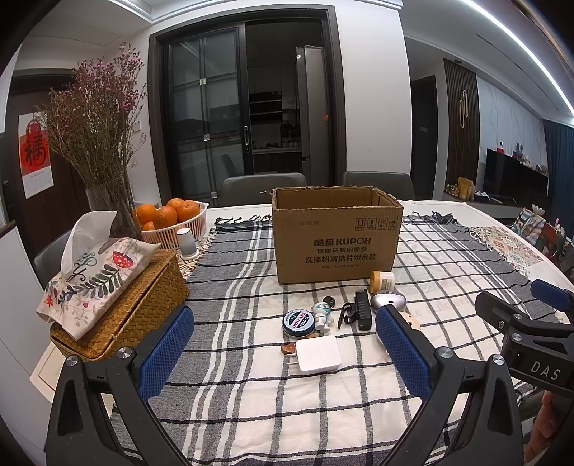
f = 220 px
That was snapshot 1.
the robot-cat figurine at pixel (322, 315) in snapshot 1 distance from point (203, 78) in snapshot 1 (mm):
1903
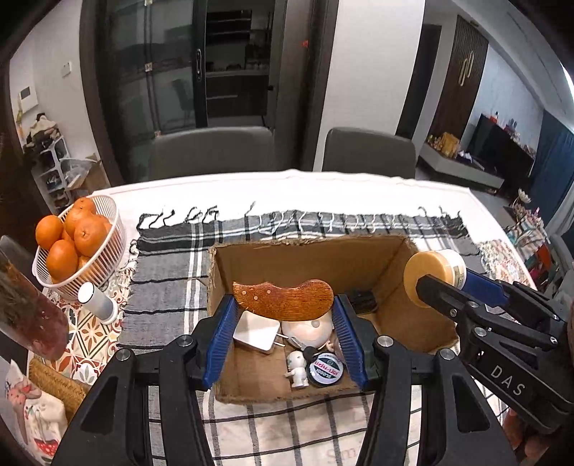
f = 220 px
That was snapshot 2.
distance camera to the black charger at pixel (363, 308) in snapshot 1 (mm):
312
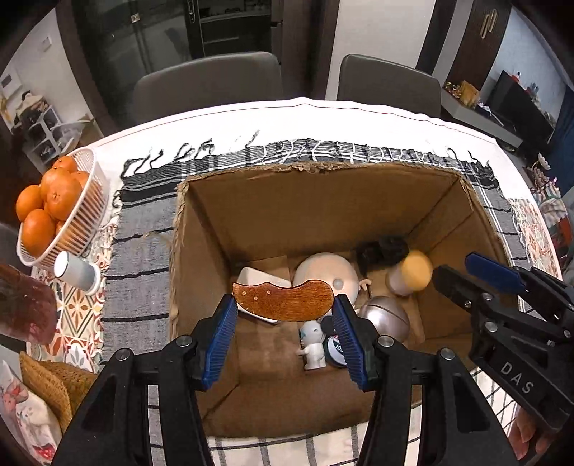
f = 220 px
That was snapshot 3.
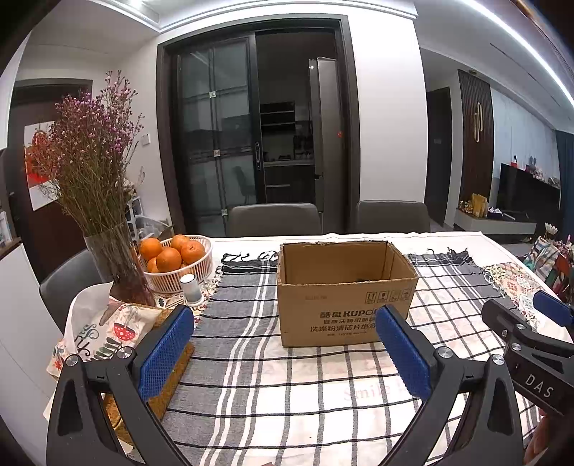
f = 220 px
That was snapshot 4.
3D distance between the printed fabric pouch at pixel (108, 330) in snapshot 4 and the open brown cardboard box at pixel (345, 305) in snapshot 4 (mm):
369
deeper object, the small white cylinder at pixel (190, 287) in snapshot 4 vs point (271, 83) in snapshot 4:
point (271, 83) in snapshot 4
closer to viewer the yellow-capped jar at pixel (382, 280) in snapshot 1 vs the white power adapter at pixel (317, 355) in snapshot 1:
white power adapter
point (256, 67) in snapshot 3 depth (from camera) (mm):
371
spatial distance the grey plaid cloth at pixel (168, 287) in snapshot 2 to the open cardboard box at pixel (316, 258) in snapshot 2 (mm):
252
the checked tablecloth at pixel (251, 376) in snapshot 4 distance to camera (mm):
327
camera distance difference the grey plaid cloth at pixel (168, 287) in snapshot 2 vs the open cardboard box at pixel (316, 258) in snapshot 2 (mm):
85
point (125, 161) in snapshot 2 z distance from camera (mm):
1292
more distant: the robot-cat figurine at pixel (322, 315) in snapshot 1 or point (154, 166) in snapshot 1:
point (154, 166) in snapshot 1
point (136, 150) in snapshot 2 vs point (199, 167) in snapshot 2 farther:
point (136, 150) in snapshot 2
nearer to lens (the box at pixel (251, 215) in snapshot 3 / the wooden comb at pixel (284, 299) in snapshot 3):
wooden comb
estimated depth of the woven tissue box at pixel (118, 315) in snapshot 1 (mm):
217
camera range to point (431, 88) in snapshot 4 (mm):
2188
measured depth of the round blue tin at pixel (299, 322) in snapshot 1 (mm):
308
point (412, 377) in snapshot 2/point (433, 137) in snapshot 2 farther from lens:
point (433, 137) in snapshot 2
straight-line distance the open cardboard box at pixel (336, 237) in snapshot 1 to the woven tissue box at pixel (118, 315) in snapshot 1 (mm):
356
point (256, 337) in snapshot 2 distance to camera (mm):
262
